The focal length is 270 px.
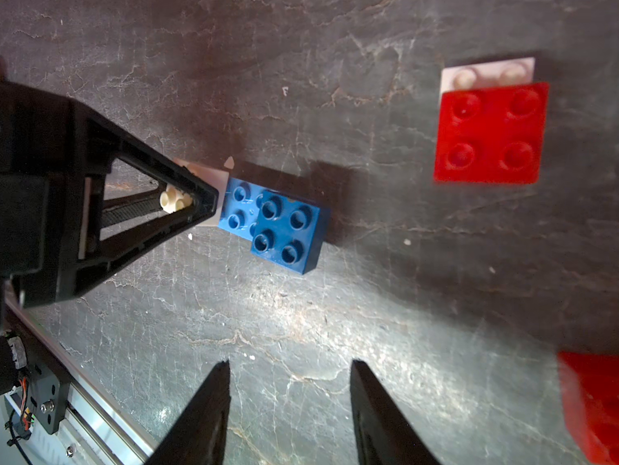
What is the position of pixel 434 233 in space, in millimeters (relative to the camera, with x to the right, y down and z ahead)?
(63, 0, 148)

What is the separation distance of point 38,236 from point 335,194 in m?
0.134

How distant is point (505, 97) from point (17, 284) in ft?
0.576

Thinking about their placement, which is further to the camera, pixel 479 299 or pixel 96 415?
pixel 96 415

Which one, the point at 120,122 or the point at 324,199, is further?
the point at 120,122

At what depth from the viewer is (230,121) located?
189mm

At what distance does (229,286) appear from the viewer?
0.648ft

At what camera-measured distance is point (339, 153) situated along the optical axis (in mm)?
163

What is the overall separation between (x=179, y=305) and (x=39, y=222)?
15.2cm

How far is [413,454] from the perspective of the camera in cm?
6.3

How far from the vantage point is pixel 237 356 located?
19.8cm

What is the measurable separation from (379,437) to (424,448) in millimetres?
11

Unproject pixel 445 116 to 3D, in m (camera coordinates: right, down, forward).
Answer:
(0.051, -0.041, 0.108)

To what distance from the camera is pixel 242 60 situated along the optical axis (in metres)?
0.183

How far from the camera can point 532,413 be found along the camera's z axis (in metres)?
0.138

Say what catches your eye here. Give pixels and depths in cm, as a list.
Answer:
- small blue brick (286, 234): 13.5 cm

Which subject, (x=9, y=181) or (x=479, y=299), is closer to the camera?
(x=9, y=181)

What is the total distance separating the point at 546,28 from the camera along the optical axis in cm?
12.8
